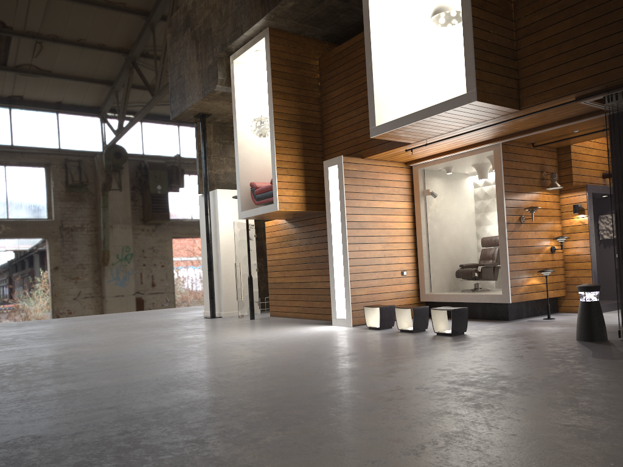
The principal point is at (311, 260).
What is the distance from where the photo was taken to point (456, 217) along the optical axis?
36.5 ft

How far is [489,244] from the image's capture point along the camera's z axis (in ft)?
35.3

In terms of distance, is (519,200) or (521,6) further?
(519,200)

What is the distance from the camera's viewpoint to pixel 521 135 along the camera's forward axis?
8.55m

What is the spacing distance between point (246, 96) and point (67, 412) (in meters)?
8.68

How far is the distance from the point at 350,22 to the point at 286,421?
8.71 meters

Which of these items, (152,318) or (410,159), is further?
(152,318)

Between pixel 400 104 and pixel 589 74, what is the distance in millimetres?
2862

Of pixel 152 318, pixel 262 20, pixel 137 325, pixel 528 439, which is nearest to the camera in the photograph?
pixel 528 439

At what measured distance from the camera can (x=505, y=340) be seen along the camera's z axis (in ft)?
23.0

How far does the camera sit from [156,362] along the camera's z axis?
6772 millimetres

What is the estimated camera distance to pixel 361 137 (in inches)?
393

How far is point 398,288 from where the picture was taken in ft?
33.9

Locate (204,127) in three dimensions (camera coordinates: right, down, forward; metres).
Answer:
(-2.67, -3.33, 13.47)

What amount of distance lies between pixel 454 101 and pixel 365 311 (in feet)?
12.4

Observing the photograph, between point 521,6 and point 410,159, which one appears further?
point 410,159

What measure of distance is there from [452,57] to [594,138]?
2823 mm

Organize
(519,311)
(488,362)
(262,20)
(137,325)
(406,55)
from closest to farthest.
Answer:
(488,362), (406,55), (519,311), (262,20), (137,325)

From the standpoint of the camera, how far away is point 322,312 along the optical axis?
11133 millimetres

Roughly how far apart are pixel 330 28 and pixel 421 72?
2592 mm

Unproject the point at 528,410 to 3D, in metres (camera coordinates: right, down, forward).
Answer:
(1.51, 1.04, 3.75)

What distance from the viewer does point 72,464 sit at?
3145 millimetres

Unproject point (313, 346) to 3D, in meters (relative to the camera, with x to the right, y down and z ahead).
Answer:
(0.02, 1.19, 7.46)
